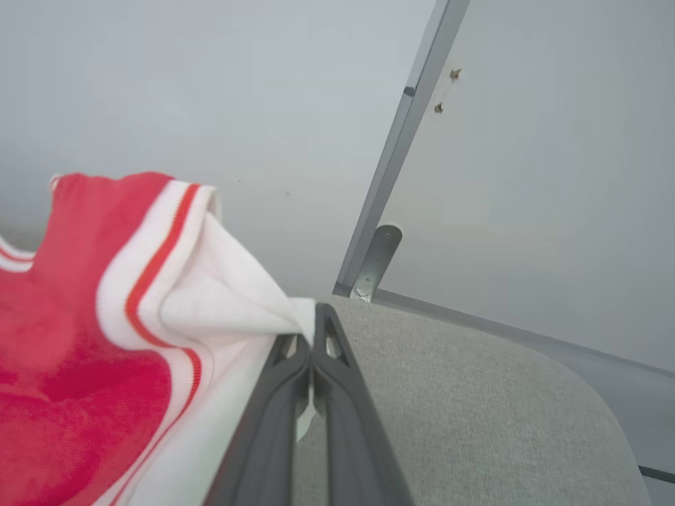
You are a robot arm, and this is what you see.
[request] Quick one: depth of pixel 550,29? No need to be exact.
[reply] Approx. 33 cm
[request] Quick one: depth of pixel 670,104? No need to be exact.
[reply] Approx. 38 cm
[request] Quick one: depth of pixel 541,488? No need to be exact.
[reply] Approx. 24 cm
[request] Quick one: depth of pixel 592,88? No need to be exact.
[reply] Approx. 37 cm
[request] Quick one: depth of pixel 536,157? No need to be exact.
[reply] Approx. 43 cm
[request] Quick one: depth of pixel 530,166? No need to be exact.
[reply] Approx. 44 cm
